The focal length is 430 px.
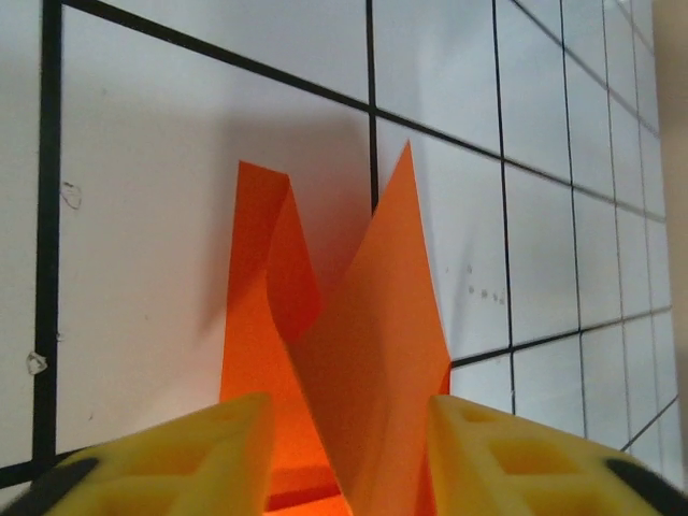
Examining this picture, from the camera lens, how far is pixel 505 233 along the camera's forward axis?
8.74 inches

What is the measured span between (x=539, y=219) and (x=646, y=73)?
0.361 metres

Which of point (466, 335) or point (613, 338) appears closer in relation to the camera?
point (466, 335)

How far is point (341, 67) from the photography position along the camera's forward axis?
148 millimetres

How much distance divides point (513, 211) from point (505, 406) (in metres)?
0.102

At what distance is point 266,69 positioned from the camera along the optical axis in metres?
0.127

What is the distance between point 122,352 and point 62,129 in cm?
5.0

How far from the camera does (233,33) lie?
0.120 metres

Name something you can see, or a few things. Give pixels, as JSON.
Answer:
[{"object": "paper", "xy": [376, 301]}]

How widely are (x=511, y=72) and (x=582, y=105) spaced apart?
0.383 ft

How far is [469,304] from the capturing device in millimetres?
194

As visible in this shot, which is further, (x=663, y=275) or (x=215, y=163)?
(x=663, y=275)

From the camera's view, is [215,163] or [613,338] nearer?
[215,163]

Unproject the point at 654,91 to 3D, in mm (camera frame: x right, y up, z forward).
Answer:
(362, 196, 489)

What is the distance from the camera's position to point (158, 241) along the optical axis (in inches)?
4.04

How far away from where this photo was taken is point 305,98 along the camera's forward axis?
0.136 m

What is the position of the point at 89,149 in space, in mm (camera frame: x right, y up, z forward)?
(-56, 25, 94)

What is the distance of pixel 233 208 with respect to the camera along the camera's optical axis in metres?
0.117
